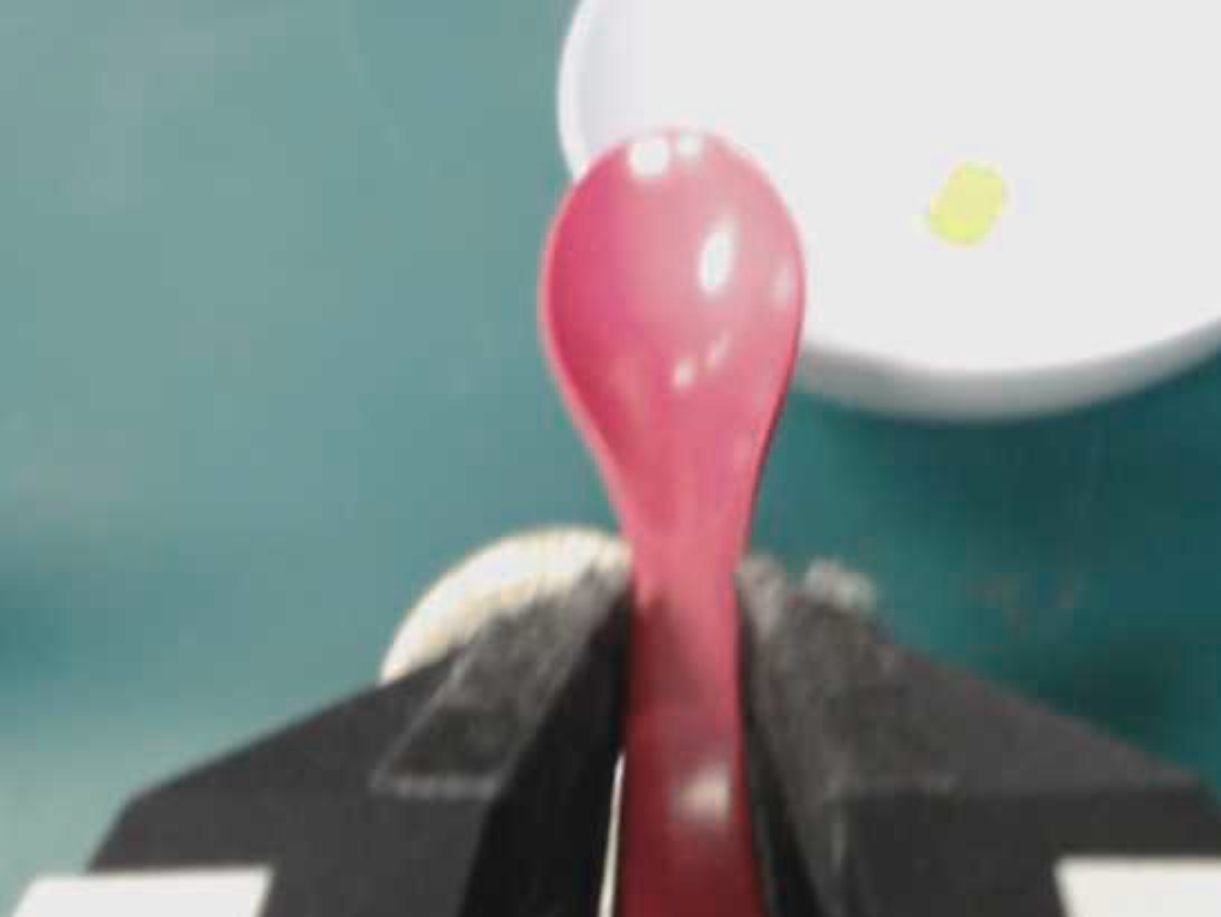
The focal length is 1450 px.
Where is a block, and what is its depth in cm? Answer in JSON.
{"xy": [967, 204], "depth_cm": 30.4}
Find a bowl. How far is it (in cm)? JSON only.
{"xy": [1074, 137], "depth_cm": 31.8}
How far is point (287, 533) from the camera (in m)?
0.310
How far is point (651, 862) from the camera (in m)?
0.153
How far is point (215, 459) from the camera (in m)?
0.323
